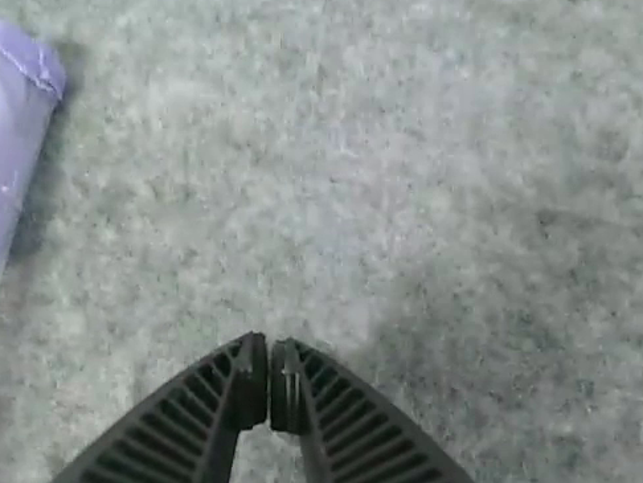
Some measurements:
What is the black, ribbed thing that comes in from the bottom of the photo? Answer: It is the gripper, with its two fingers nearly closed together.
I need to know which is nearer the camera, the spot at pixel (241,373) or the spot at pixel (53,24). Answer: The nearer to the camera, of the spot at pixel (241,373) and the spot at pixel (53,24), is the spot at pixel (241,373).
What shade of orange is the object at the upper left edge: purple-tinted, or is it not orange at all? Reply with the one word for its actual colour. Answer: Purple
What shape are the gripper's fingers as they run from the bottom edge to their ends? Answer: They slant inward and narrow toward the tips, like a pointed wedge.
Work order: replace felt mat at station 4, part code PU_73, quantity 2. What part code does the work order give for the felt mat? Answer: The part code is PU_73.
From the camera, how far is the spot near (478,135)? Answer: Relative to the camera, the spot near (478,135) sits at a depth of 174 millimeters.
What is the depth value of the spot at pixel (253,340)? Answer: The z-distance from the camera to the spot at pixel (253,340) is 126 millimeters.
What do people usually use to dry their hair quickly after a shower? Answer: A hair dryer
